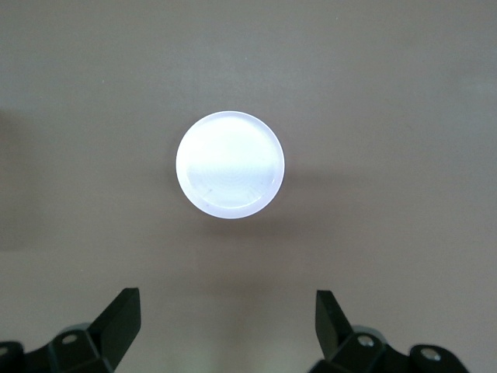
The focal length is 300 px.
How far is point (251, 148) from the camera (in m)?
0.510
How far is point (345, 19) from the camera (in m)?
0.480
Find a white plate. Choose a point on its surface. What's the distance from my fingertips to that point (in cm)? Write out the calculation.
Where the fingertips would meet: pixel (230, 297), depth ~ 16.4 cm
White plate: pixel (230, 164), depth ~ 51.7 cm
Forward = object depth - fingertip depth = 51.7 - 16.4 = 35.3 cm
Right of the fingertips ~ -2.4 cm
Down from the fingertips ~ -10.0 cm
Straight-line distance = sqrt(forward**2 + right**2 + down**2) = sqrt(35.3**2 + (-2.4)**2 + (-10.0)**2) = 36.8 cm
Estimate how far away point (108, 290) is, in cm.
56.9
